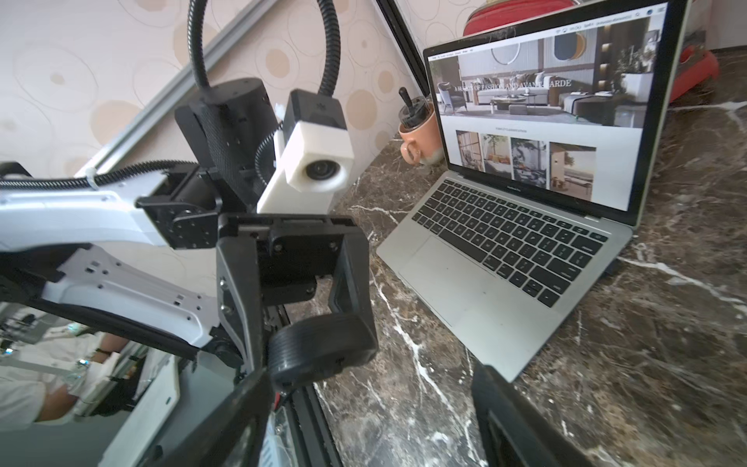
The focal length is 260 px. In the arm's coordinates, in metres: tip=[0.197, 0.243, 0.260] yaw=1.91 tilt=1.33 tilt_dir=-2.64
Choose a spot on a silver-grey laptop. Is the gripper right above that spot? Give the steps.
Silver-grey laptop: at (551, 90)
Going straight down, the gripper lands: below the picture
Error right in the picture ≈ 0.164 m
Error up in the picture ≈ 0.268 m
Picture right, in the arm's axes = (cos(yaw), sin(yaw)) = (cos(1.91), sin(1.91)) = (-0.333, 0.943)
Picture up, in the arm's axes = (-sin(yaw), cos(yaw)) = (-0.943, -0.333)
Move = error right × picture right + error up × picture up = 0.164 × (-0.333, 0.943) + 0.268 × (-0.943, -0.333) = (-0.307, 0.065) m
Goal = tip + move = (0.197, 0.243) + (-0.307, 0.065) = (-0.110, 0.308) m
Distance to move = √((-0.307)² + 0.065²) = 0.314 m
Lined up (within 0.02 m)? 0.314 ≥ 0.02, so no
